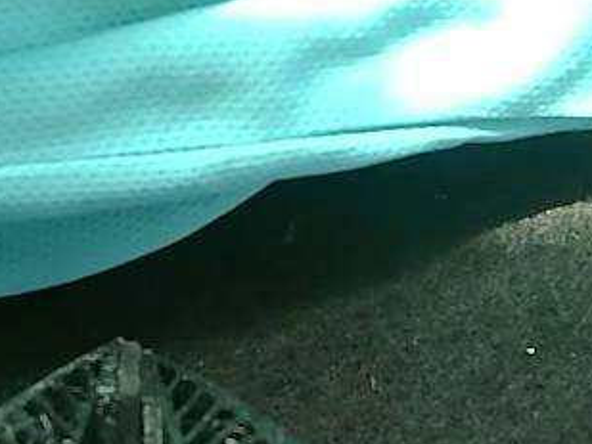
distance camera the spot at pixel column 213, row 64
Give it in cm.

Approx. 12.0 centimetres

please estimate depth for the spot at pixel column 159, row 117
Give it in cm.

Approx. 11.9 centimetres

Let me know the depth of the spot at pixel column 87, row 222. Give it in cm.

Approx. 11.6 centimetres

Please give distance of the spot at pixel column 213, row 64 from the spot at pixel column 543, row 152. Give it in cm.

Approx. 6.4 centimetres

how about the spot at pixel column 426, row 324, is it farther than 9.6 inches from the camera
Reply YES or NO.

NO

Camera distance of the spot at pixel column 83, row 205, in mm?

Approx. 115 millimetres

